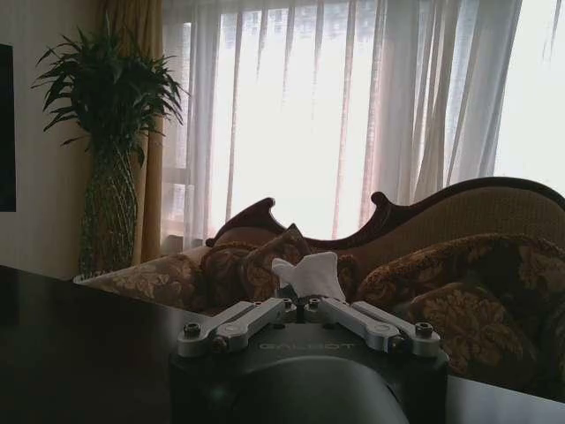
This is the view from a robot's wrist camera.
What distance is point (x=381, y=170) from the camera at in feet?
7.0ft
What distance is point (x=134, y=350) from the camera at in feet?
1.3ft
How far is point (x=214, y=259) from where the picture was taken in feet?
5.1ft
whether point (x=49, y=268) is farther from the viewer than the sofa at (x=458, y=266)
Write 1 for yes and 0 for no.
1
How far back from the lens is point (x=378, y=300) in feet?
4.2ft
